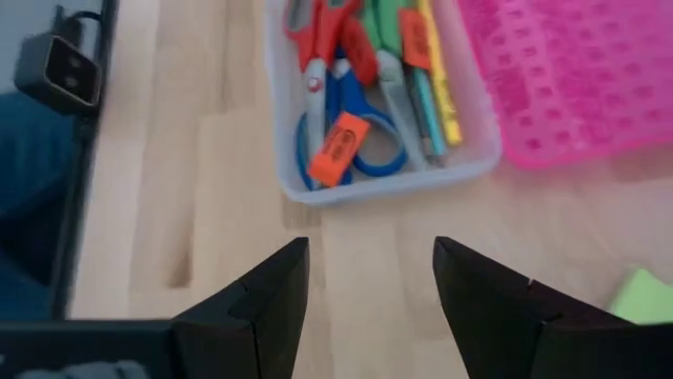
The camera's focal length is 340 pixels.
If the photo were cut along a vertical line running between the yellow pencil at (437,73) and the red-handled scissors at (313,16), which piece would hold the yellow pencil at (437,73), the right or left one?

right

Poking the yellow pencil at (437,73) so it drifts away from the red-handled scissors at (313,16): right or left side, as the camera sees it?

left

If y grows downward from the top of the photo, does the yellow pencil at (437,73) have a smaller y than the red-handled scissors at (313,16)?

no

